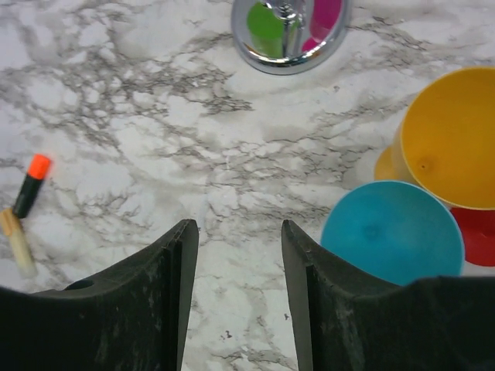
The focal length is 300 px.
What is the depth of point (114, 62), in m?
0.452
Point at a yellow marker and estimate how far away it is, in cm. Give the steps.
Location: (11, 224)
Edge pixels: (5, 210), (30, 277)
Apparent span = √((30 − 5)² + (277 − 210)²) = 72 px
Real span ≈ 11.5 cm
Distance from the camera = focal length × real span / apparent span = 300 × 11.5 / 72 = 47.9 cm
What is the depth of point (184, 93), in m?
0.416
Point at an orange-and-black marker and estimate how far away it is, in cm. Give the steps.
Location: (40, 164)
Edge pixels: (17, 217), (43, 156)
Apparent span = √((43 − 17)² + (217 − 156)²) = 66 px
Real span ≈ 10.8 cm
Distance from the camera = focal length × real span / apparent span = 300 × 10.8 / 66 = 49.1 cm
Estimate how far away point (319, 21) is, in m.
0.351
